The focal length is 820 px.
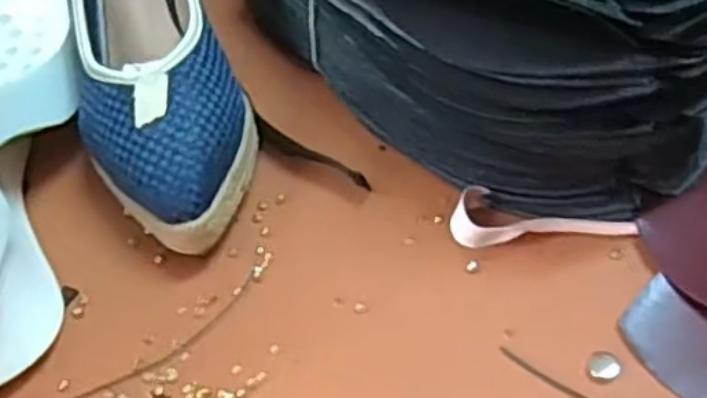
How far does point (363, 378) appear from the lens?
0.34 metres

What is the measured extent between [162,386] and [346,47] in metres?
0.18

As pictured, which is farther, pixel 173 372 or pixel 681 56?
pixel 173 372

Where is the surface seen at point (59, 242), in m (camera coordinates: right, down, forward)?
(-0.138, 0.020, 0.406)

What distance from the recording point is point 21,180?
438mm

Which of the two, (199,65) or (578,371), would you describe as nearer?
(578,371)

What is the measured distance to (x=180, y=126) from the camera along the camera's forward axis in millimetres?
372

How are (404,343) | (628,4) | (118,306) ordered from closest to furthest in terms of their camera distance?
(628,4)
(404,343)
(118,306)

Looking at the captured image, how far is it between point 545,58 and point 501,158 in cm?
5.8

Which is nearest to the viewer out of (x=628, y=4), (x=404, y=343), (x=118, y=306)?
(x=628, y=4)

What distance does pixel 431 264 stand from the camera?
1.210 ft

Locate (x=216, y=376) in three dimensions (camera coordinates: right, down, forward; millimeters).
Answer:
(-55, 71, 346)

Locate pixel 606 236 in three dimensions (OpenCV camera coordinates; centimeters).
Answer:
(11.3, 1.7, 36.1)

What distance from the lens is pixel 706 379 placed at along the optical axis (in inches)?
12.17

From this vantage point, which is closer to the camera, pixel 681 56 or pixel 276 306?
pixel 681 56

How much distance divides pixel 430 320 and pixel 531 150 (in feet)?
0.27

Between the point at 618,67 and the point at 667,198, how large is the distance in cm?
8.5

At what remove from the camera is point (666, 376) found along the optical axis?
12.30 inches

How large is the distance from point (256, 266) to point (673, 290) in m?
0.18

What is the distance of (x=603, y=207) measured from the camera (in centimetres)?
36.7

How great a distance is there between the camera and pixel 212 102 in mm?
388

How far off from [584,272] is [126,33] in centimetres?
26.3

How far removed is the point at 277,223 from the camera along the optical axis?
1.307 ft
